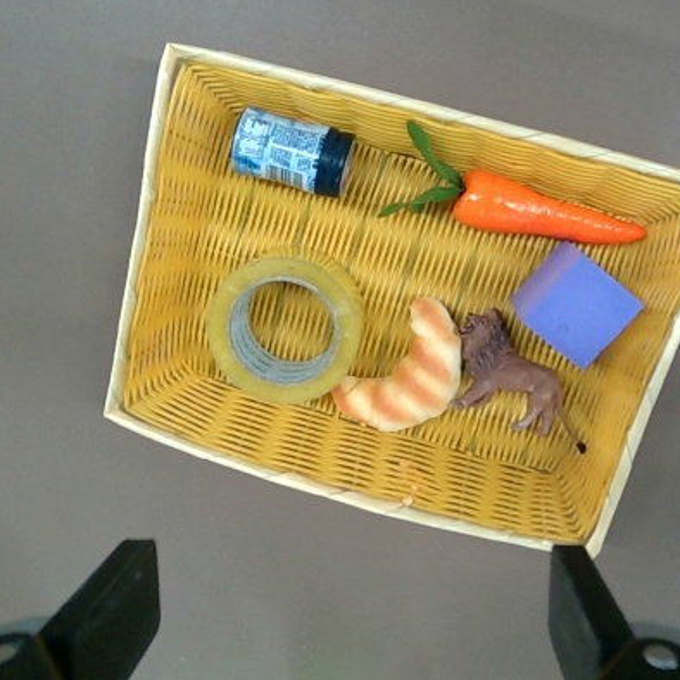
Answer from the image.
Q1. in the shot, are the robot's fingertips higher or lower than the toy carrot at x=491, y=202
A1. lower

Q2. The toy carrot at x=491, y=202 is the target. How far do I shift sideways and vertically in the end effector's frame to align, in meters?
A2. right 0.075 m and up 0.104 m

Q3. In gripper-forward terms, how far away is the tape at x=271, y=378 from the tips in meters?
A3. 0.343 m

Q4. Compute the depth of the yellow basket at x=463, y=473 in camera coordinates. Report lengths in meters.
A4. 0.531 m

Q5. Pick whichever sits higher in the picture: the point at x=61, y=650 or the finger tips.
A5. the finger tips

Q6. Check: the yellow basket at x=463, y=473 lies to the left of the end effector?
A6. no

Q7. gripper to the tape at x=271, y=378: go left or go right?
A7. left

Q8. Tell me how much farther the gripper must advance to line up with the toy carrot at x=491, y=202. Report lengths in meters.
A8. 0.321 m

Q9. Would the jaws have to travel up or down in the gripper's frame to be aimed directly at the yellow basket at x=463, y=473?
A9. down

